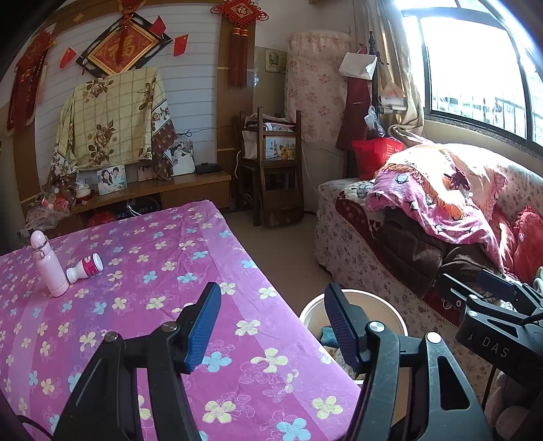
the tabletop at (143, 305) distance from viewpoint: 33 centimeters
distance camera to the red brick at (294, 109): no red brick in this image
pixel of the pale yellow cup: no pale yellow cup in view
the point at (162, 119) depth: 121 centimeters
